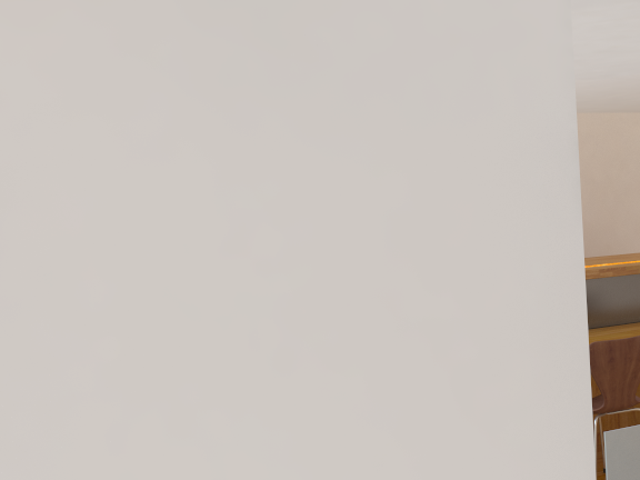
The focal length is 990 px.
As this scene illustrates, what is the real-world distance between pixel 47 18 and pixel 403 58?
228 millimetres

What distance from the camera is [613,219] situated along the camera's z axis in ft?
28.2

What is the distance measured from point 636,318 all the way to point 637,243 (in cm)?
312

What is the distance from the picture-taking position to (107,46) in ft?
1.77

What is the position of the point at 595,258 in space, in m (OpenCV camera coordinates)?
(1.70, 0.11, 6.14)

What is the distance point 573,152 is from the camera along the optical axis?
0.70 meters

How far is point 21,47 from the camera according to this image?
20.4 inches

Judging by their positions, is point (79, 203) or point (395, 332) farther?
point (395, 332)

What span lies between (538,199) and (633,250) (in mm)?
8113

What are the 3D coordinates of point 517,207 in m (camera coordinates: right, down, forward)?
(0.14, -0.02, 0.68)

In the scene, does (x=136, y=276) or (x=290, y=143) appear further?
(x=290, y=143)

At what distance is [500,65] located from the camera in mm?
670

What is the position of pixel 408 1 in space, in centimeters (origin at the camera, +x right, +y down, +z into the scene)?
(6, -15, 63)

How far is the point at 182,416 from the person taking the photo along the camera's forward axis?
22.2 inches

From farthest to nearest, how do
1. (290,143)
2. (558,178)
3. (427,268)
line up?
(558,178) → (427,268) → (290,143)

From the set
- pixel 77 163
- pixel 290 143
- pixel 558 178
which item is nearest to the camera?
pixel 77 163

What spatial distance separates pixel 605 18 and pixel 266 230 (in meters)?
0.84

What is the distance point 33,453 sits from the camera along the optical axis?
1.72 ft

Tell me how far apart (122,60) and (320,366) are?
0.71 ft

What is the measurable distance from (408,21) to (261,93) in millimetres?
118

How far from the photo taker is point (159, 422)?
556mm

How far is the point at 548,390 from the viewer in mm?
690

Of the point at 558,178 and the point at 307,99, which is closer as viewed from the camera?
the point at 307,99
